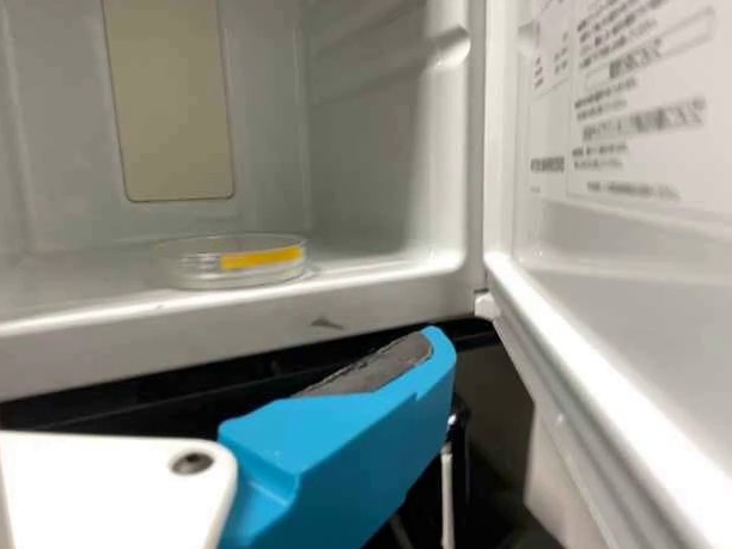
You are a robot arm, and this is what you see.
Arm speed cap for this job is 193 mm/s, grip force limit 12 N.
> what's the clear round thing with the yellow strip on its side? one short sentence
It's a clear petri dish with a lid.
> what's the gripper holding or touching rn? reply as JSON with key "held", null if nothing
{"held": null}
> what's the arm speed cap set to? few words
193 mm/s
> In the actual world, the dish @ (235, 263) is how far from point (187, 304) in millimeters? Roughly is fine. Just the number.
33
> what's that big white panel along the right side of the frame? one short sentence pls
It's an open door with printed text on its inner face.
